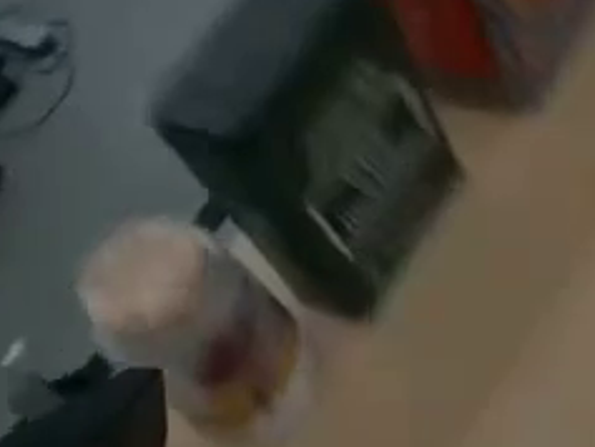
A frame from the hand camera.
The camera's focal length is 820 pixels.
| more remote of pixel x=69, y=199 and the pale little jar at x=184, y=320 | pixel x=69, y=199 |
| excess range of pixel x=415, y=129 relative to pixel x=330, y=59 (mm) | 31 |
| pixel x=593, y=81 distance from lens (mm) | 235 |
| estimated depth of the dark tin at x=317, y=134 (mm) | 189 |
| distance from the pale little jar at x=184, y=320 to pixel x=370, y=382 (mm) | 57 |
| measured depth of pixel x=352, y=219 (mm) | 208 |
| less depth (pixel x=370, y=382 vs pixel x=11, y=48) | pixel x=370, y=382 |
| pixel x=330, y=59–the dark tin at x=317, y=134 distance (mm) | 17 |
